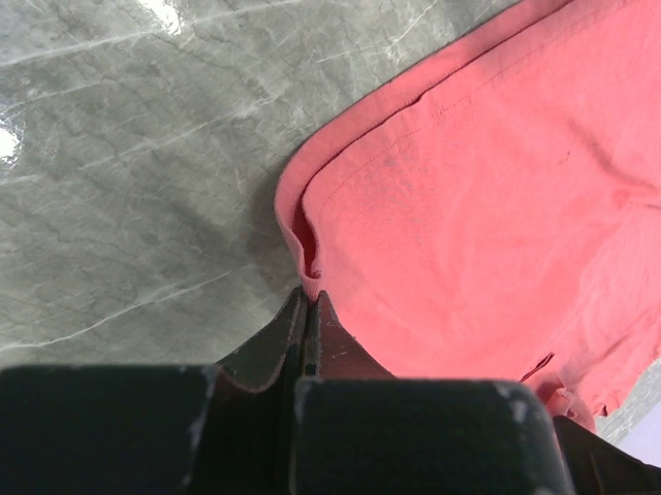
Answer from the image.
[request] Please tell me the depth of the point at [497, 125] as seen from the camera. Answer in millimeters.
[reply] The point at [497, 125] sits about 238 mm away.
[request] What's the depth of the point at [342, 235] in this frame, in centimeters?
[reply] Around 22.0 cm.
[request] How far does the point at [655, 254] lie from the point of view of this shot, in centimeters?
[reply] 43.8 cm, roughly.
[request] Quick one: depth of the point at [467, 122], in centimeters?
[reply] It's about 22.6 cm away.
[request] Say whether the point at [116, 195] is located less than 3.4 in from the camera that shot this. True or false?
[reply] False
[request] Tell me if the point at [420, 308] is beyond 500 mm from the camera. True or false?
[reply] False
